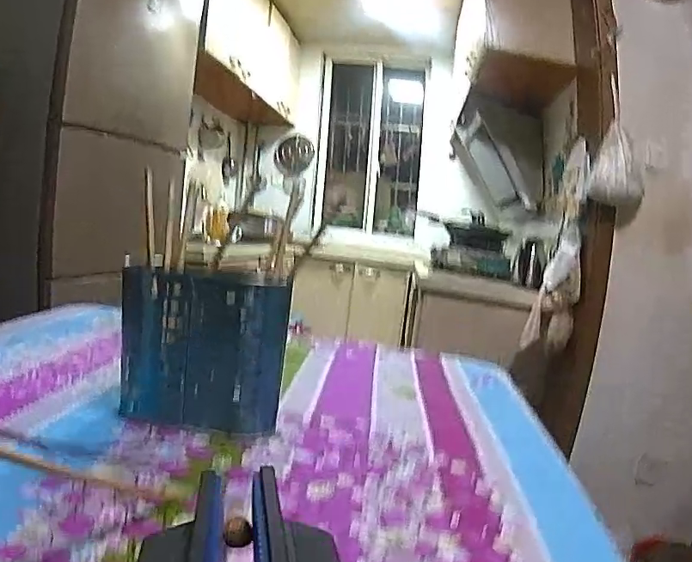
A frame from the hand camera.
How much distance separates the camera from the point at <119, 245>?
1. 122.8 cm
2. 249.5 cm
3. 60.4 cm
1
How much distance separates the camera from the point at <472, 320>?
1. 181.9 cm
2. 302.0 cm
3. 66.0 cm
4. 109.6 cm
1
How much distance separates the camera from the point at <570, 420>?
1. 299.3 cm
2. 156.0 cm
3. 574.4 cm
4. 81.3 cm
2
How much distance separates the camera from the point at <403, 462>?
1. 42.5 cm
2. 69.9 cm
1
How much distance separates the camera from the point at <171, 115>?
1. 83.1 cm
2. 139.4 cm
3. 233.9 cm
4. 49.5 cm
2
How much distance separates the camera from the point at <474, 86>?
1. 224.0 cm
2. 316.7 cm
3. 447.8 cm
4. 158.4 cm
1
